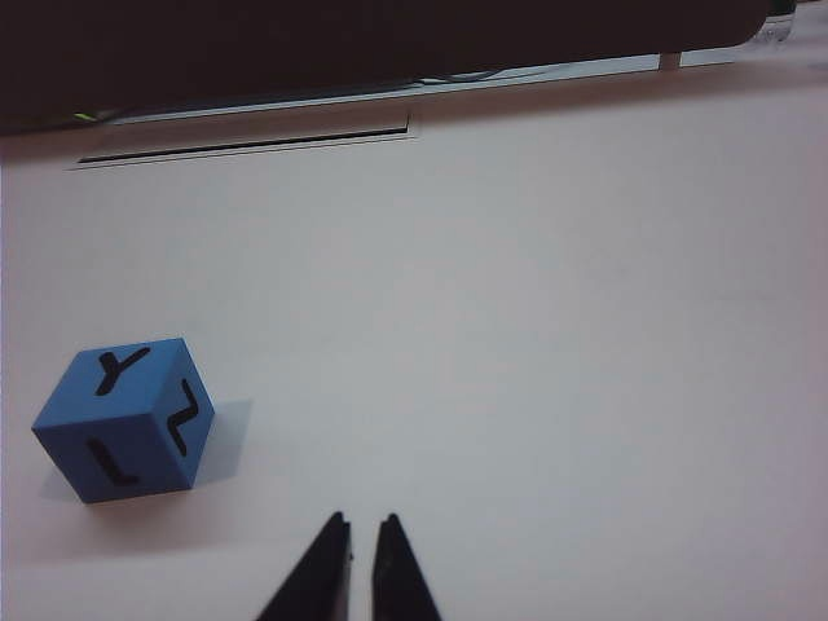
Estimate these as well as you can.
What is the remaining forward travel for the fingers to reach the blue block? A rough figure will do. Approx. 12 centimeters
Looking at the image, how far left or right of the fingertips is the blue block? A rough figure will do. Left 11 centimeters
